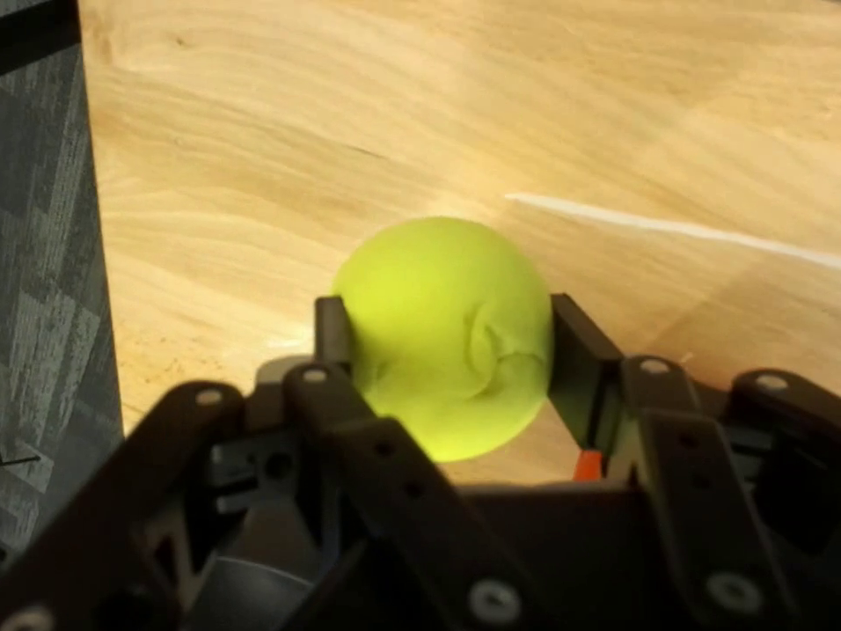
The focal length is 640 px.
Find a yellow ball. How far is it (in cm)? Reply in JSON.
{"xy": [438, 284], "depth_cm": 15.2}
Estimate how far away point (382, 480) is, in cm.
8.8
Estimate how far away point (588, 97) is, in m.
0.18
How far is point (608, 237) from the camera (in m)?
0.20
